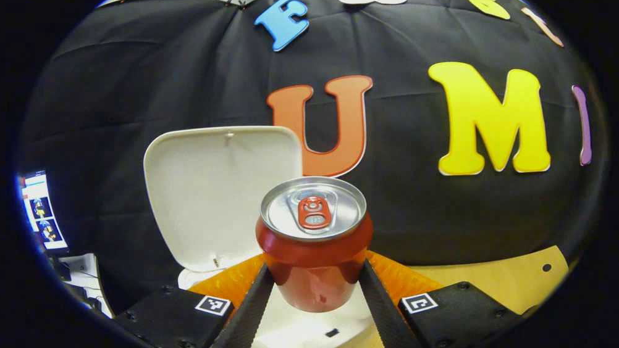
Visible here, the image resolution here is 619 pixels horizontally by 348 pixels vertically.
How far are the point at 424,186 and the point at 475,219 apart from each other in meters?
0.175

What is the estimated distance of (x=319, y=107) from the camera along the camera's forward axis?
0.495m

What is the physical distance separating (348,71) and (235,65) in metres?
0.455

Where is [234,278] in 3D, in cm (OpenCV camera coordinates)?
(-4.8, 7.4, 10.1)

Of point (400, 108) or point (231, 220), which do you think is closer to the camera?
point (231, 220)

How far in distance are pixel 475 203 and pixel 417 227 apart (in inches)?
6.40

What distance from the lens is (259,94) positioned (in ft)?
1.926

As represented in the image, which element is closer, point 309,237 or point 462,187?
point 309,237

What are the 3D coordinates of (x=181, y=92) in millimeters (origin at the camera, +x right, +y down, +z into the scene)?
(-491, -348, 575)

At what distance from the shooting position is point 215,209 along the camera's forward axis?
209mm

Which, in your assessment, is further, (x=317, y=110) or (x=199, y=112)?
(x=199, y=112)

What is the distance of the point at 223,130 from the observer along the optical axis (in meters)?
0.200

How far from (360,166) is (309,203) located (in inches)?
15.24

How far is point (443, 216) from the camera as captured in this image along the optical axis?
15.03 inches

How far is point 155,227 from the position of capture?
53.5 centimetres

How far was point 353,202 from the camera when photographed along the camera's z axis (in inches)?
4.00

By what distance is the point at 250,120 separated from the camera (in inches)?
23.69

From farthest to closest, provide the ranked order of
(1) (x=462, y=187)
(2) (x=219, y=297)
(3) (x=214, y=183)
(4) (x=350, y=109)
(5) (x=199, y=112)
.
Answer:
(5) (x=199, y=112)
(4) (x=350, y=109)
(1) (x=462, y=187)
(3) (x=214, y=183)
(2) (x=219, y=297)

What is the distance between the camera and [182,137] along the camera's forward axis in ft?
0.558

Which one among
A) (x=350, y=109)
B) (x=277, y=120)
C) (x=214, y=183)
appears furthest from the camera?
(x=277, y=120)

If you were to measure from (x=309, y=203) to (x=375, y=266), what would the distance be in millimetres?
68

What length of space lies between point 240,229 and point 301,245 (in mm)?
173

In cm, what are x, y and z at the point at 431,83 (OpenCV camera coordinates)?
(27.9, -23.8, 34.7)
